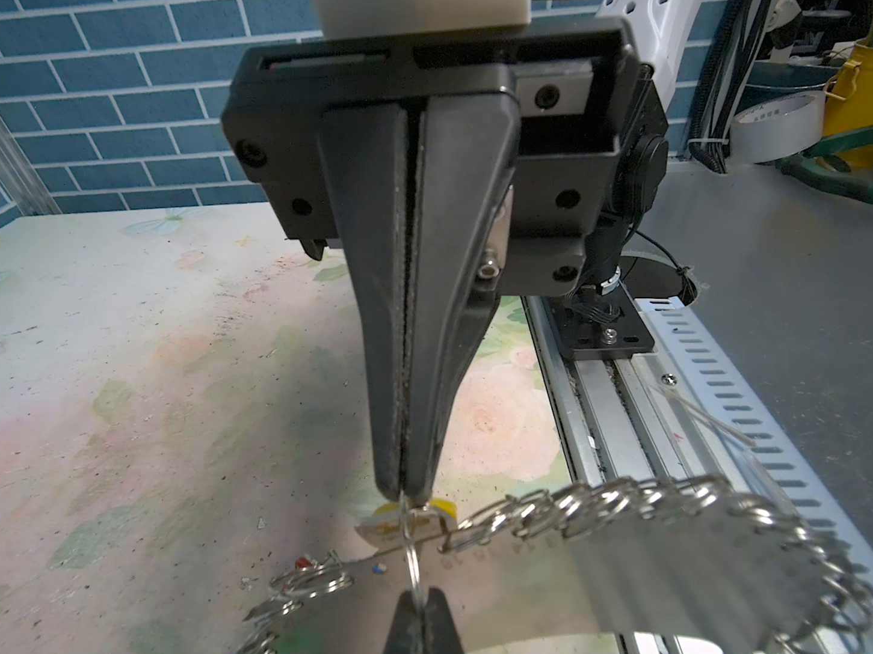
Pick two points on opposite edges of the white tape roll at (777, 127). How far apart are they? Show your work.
Physical size ≈ 8.0 cm
Edge pixels: (771, 100), (786, 156)
Size in the image = √((786 − 771)² + (156 − 100)²) = 58 px
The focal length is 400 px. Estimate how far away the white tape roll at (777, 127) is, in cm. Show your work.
Distance from the camera = focal length × physical size / size in the image = 400 × 8.0 / 58 = 55.2 cm
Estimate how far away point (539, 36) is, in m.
0.086
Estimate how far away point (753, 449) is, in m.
0.248
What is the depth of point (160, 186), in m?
0.639
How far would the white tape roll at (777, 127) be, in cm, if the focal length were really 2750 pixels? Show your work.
Distance from the camera = focal length × physical size / size in the image = 2750 × 8.0 / 58 = 379.3 cm
